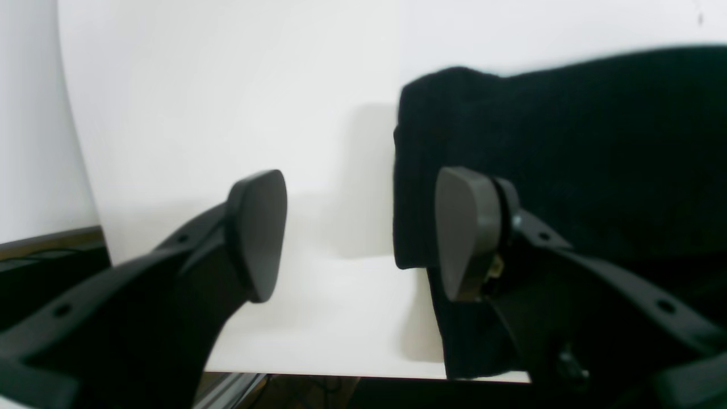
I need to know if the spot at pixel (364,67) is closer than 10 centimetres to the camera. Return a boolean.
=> False
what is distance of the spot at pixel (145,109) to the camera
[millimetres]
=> ~254 millimetres.
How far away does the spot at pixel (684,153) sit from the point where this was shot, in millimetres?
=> ~138 millimetres.
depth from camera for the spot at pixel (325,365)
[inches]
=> ~8.8 inches.
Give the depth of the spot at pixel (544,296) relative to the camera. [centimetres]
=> ~7.1 centimetres.
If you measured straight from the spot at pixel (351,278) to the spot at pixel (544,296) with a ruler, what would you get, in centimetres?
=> ~14.7 centimetres.
